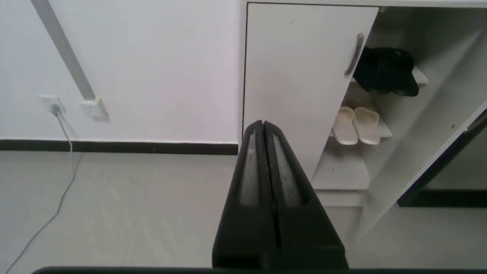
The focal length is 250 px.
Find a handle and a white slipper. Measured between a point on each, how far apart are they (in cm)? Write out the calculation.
Handle: at (359, 44), depth ≈ 57.8 cm
White slipper: at (366, 117), depth ≈ 95.2 cm
Offset across the image ≈ 24.5 cm
Depth offset = 95.2 − 57.8 = 37.4 cm
Straight-line distance = √(offset across the image² + depth offset²) = √(24.5² + 37.4²) = 44.7 cm
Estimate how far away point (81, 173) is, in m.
1.243
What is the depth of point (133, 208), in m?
1.134
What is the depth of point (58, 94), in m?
1.080
